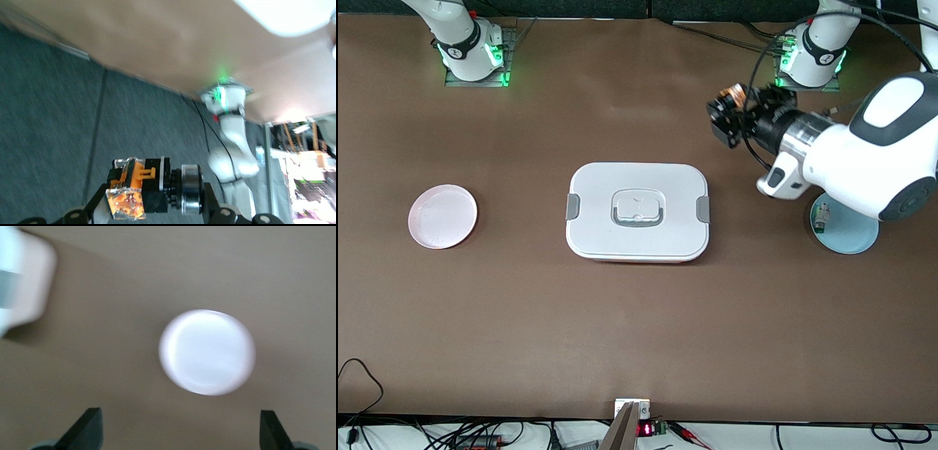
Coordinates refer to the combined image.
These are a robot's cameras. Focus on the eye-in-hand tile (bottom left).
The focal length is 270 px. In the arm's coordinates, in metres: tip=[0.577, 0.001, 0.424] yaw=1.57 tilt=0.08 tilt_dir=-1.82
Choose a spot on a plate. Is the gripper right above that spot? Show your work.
Plate: at (207, 352)
Spot straight below the gripper: (210, 326)
Error right in the picture ≈ -0.008 m
Error up in the picture ≈ -0.056 m
Picture right, in the arm's axes = (cos(yaw), sin(yaw)) = (cos(1.57), sin(1.57)) = (0.001, 1.000)
Picture up, in the arm's axes = (-sin(yaw), cos(yaw)) = (-1.000, 0.001)
Move = error right × picture right + error up × picture up = -0.008 × (0.001, 1.000) + (-0.056) × (-1.000, 0.001) = (0.056, -0.008) m
Goal = tip + move = (0.577, 0.001) + (0.056, -0.008) = (0.633, -0.007) m
Distance to move = √(0.056² + (-0.008)²) = 0.057 m
Lined up (within 0.02 m)? 0.057 ≥ 0.02, so no
